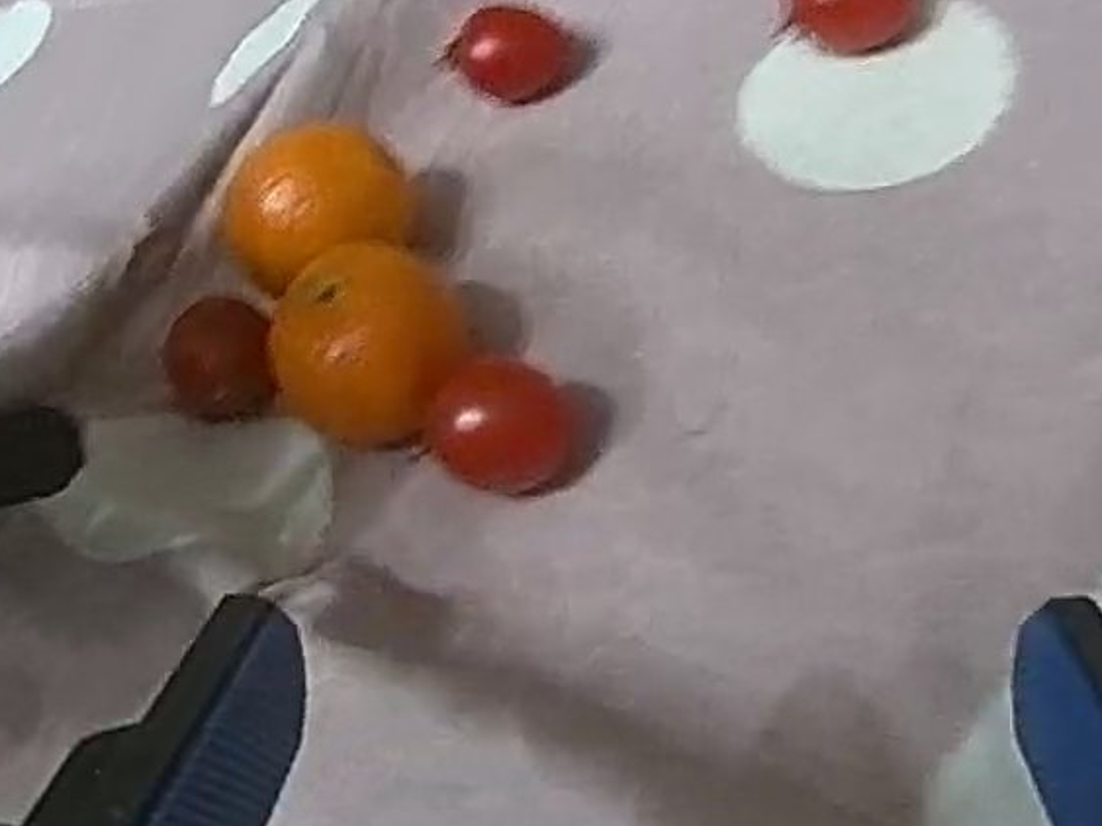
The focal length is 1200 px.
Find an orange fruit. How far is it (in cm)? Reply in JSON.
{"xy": [367, 329], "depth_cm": 23.9}
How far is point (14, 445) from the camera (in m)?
0.186
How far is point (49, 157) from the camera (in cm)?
37.9
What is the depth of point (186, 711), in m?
0.089
